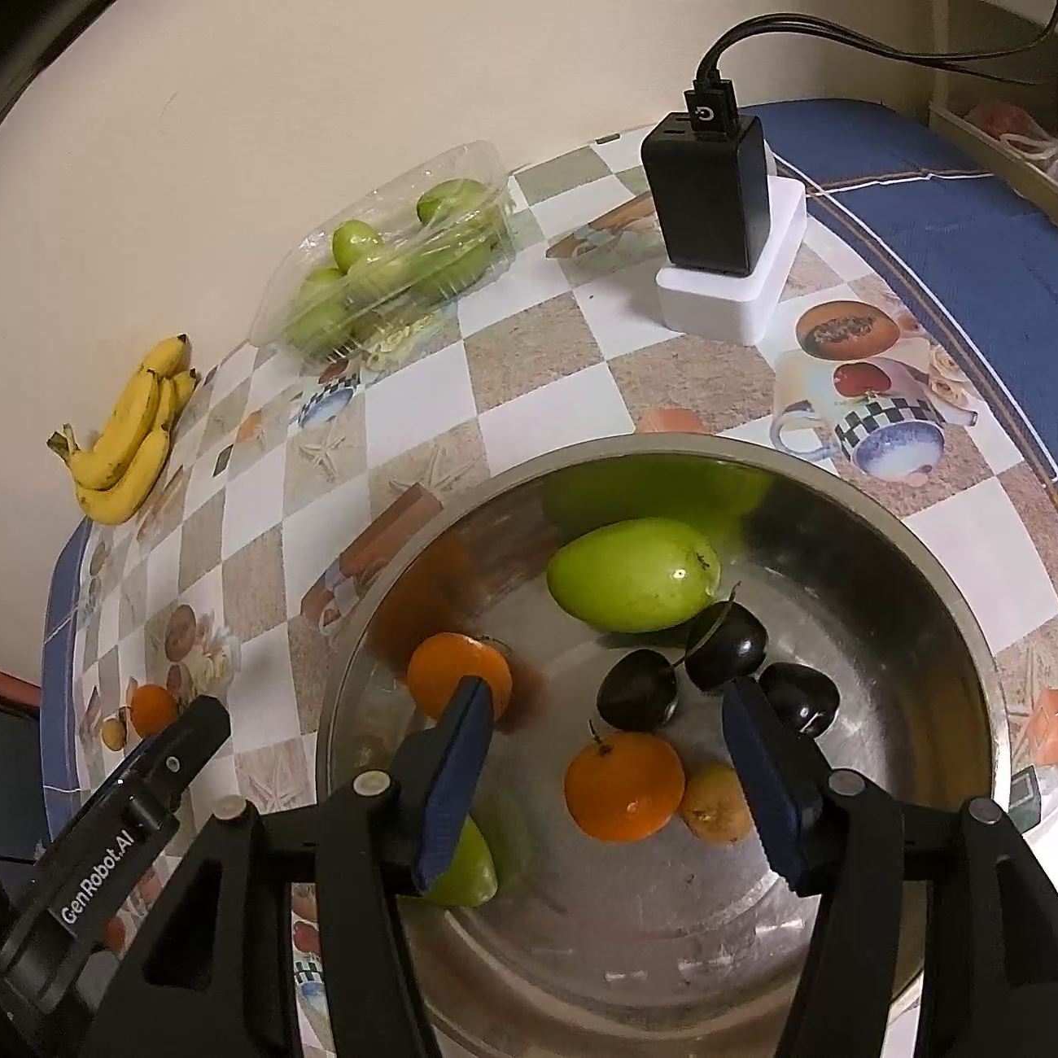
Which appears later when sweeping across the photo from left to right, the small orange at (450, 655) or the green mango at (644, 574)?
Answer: The green mango
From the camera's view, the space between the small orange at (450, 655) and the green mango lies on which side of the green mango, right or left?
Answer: Left
